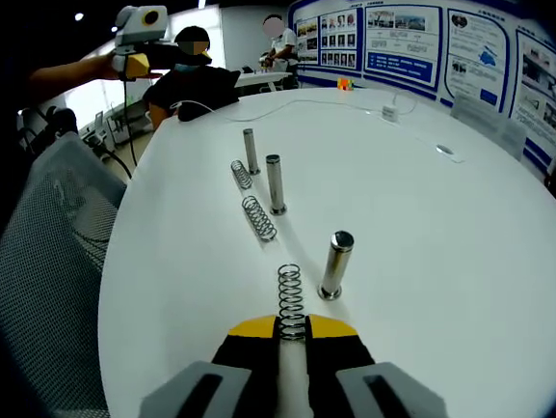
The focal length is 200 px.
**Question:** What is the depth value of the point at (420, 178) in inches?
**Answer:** 9.0 inches

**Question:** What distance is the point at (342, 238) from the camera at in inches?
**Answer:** 3.7 inches

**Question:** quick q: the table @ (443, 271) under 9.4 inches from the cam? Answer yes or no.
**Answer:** Yes

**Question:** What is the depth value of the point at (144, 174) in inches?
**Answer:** 12.0 inches

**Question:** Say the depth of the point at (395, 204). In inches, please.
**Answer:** 7.6 inches

